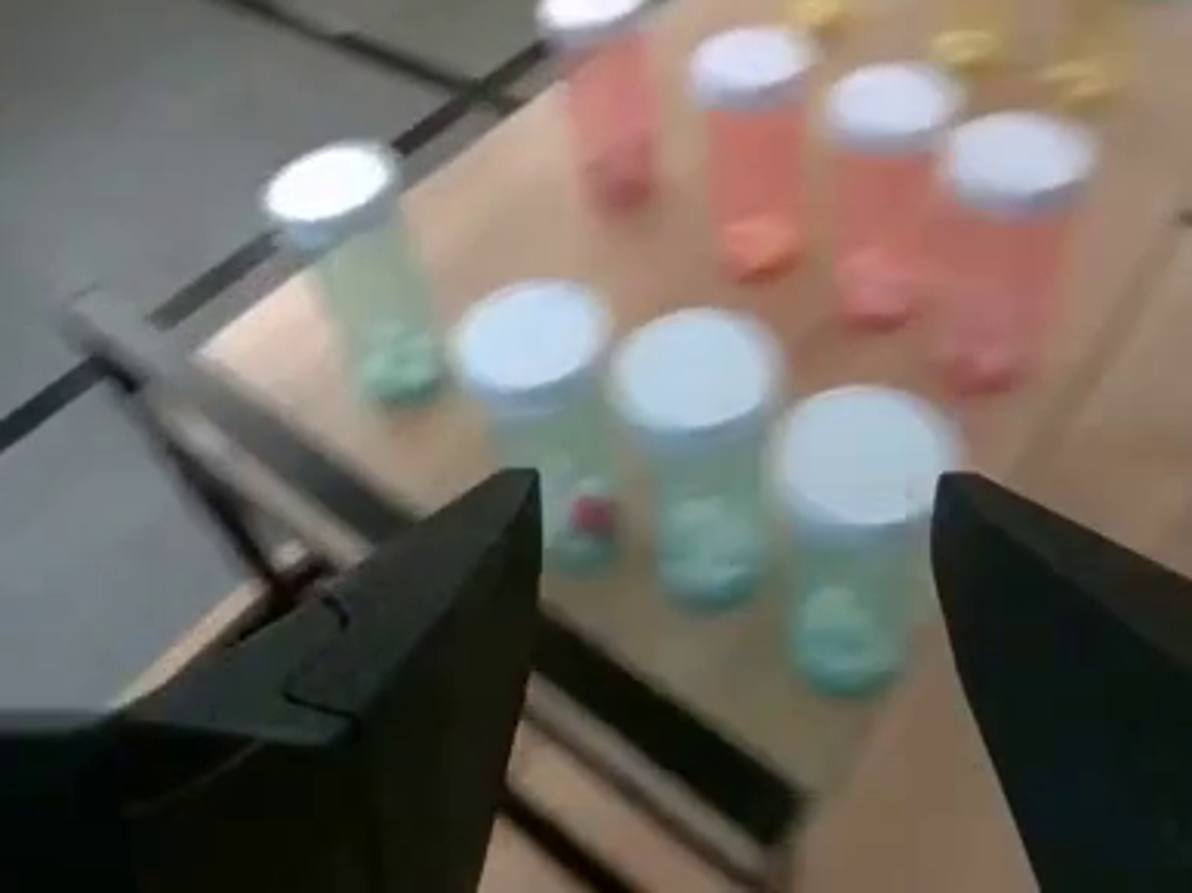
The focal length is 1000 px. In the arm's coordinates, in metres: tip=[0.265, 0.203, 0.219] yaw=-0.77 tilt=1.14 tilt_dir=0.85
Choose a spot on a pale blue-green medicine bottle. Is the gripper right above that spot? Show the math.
Pale blue-green medicine bottle: at (697, 367)
Going straight down, the gripper lands at: (776, 742)
Gap right in the picture ~ -0.008 m
Gap up in the picture ~ 0.050 m
Picture right, in the arm's axes = (cos(yaw), sin(yaw)) = (cos(-0.77), sin(-0.77)) = (0.718, -0.696)
Picture up, in the arm's axes = (-sin(yaw), cos(yaw)) = (0.696, 0.718)
Move = gap right * picture right + gap up * picture up = -0.008 * (0.718, -0.696) + 0.050 * (0.696, 0.718) = (0.029, 0.041) m
Target = tip + move = (0.265, 0.203) + (0.029, 0.041) = (0.294, 0.244) m
Length of the move = sqrt(0.029**2 + 0.041**2) = 0.050 m
Lined up (within 0.02 m)? 0.050 >= 0.02, so no
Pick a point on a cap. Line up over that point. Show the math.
Cap: at (531, 334)
Going straight down, the gripper lands at: (776, 742)
Gap right in the picture ~ -0.037 m
Gap up in the picture ~ 0.060 m
Picture right, in the arm's axes = (cos(yaw), sin(yaw)) = (cos(-0.77), sin(-0.77)) = (0.718, -0.696)
Picture up, in the arm's axes = (-sin(yaw), cos(yaw)) = (0.696, 0.718)
Move = gap right * picture right + gap up * picture up = -0.037 * (0.718, -0.696) + 0.060 * (0.696, 0.718) = (0.015, 0.069) m
Target = tip + move = (0.265, 0.203) + (0.015, 0.069) = (0.280, 0.272) m
Length of the move = sqrt(0.015**2 + 0.069**2) = 0.071 m
Already lined up (within 0.02 m)? 0.071 >= 0.02, so no
